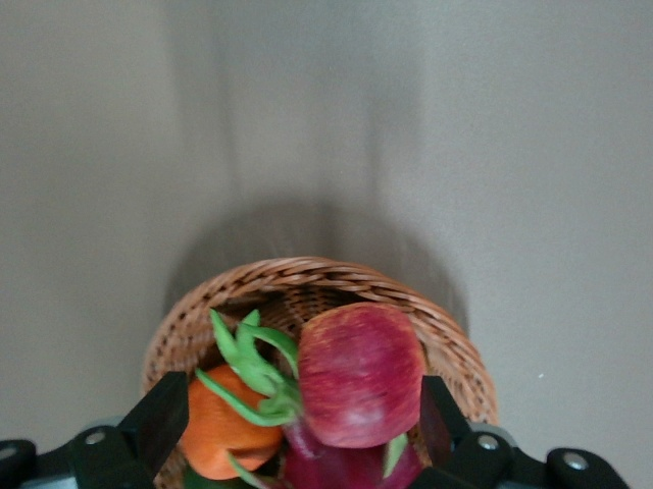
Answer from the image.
Operator: Would the tool's pointing direction hit within 4.4 cm of the basket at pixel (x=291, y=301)?
a) No
b) Yes
Robot: b
Operator: Forward gap along the gripper's pointing direction between gripper tips and the basket?
a) 24.7 cm
b) 9.9 cm
c) 15.6 cm
Robot: b
